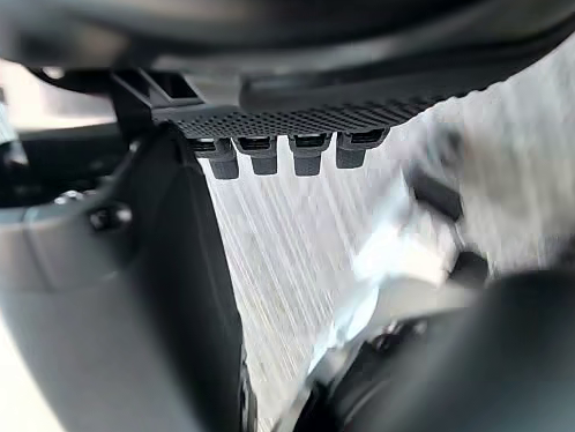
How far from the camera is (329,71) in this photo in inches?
1.96

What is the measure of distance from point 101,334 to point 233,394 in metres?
0.03

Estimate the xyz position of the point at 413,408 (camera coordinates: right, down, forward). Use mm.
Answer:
(26, 39, 70)

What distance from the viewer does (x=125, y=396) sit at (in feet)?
0.18

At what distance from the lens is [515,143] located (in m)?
0.56

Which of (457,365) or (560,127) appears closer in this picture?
(457,365)

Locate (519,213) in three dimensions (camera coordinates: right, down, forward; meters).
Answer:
(0.396, -0.005, 0.595)

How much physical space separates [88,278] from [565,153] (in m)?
0.68

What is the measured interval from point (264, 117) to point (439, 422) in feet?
0.23

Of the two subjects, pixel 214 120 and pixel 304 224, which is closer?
pixel 214 120

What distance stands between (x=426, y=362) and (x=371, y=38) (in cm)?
6.7

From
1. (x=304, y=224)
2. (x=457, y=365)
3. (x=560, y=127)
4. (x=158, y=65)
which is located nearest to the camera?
(x=158, y=65)

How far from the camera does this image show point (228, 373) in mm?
67

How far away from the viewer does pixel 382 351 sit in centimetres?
9.8

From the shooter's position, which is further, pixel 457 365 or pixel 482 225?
pixel 482 225

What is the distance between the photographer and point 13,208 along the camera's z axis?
0.05 metres

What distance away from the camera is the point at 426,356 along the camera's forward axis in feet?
0.26

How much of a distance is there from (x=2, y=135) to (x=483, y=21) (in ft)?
4.32

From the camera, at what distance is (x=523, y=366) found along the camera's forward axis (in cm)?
6.4

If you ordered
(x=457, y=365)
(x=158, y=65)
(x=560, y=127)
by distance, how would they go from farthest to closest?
(x=560, y=127)
(x=457, y=365)
(x=158, y=65)

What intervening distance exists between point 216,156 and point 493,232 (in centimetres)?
63.3

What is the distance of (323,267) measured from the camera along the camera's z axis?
0.74 m

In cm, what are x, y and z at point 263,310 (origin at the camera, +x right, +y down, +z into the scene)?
(-6.2, 24.7, 90.4)
